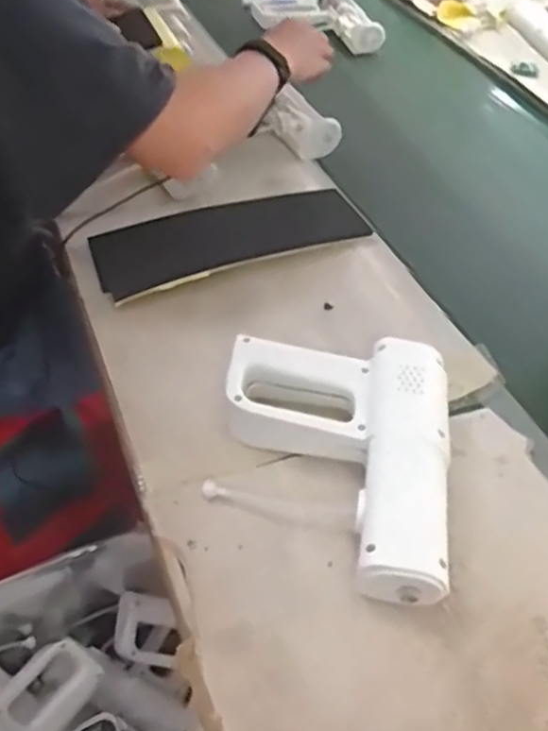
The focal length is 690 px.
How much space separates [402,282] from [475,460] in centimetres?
24.6

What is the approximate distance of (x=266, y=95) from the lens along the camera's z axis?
743mm

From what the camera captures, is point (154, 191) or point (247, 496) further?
point (154, 191)

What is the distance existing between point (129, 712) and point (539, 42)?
1241 mm

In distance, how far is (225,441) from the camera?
23.80 inches

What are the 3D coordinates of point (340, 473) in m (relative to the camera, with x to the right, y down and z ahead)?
(0.055, 0.090, 0.579)

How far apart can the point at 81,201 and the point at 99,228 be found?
0.04m

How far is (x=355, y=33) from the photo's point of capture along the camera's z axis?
3.914 ft

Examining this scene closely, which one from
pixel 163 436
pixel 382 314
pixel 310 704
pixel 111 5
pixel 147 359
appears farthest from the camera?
pixel 111 5

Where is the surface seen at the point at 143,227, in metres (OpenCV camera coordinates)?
(-0.152, -0.160, 0.793)

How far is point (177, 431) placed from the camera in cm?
61.0

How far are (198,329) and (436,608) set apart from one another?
0.34m

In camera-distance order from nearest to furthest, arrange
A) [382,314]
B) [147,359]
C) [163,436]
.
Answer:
[163,436] < [147,359] < [382,314]

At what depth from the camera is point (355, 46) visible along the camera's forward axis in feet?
3.96

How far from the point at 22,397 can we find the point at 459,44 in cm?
96.4

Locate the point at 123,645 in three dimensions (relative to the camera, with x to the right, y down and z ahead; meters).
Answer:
(-0.205, 0.381, 0.943)

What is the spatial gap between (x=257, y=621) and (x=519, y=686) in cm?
17.9

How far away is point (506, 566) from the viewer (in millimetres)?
530

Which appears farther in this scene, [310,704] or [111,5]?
[111,5]

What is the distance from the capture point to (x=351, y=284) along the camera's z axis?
2.442ft

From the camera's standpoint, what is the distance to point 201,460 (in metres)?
0.59

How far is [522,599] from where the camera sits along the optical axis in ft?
1.69
